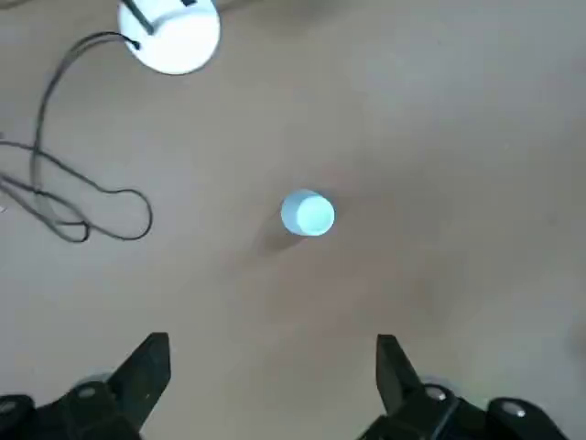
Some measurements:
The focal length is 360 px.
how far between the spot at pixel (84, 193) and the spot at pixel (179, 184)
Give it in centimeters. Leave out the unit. 13.8
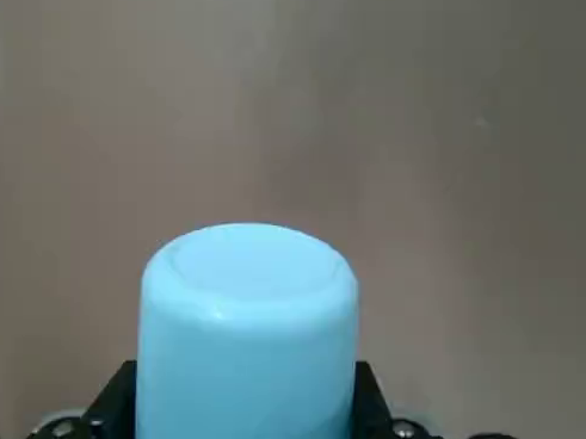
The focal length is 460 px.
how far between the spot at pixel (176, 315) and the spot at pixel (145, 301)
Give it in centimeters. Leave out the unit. 1.3
